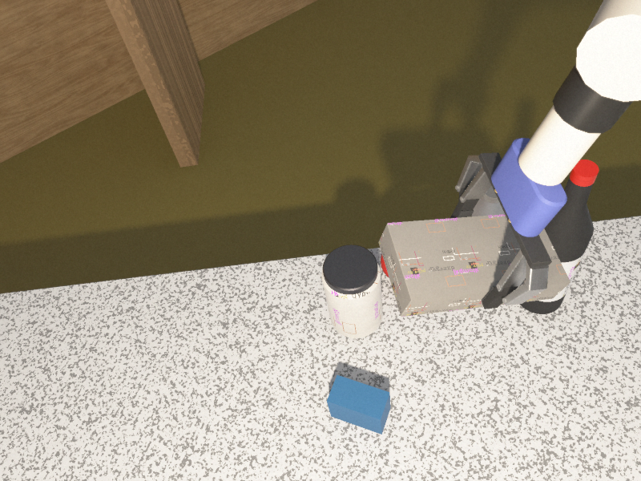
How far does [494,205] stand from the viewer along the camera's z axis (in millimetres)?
882

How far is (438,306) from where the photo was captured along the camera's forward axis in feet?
1.861

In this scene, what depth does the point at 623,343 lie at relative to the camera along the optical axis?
0.872 m

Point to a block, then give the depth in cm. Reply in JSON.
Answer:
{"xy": [359, 404], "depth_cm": 79.7}

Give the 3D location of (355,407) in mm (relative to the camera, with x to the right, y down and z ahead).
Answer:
(49, 234, 795)

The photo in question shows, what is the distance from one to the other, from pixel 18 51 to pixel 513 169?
254.3cm

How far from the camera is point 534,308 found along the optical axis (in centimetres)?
90.8

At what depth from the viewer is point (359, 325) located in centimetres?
88.9

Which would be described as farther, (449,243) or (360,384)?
(360,384)

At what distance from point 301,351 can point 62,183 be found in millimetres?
2035

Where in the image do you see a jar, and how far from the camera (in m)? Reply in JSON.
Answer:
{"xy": [352, 290], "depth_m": 0.810}

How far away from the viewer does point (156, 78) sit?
2145mm

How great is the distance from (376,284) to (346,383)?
150 millimetres

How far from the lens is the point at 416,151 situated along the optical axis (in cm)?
242.3

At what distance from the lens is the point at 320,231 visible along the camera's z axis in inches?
87.80

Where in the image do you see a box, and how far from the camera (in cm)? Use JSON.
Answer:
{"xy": [455, 262], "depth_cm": 57.3}

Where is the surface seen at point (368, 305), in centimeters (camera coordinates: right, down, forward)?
(7.2, 9.8, 85.0)

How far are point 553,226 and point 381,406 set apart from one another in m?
0.340

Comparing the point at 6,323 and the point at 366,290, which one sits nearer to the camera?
the point at 366,290

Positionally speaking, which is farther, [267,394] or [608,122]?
[267,394]
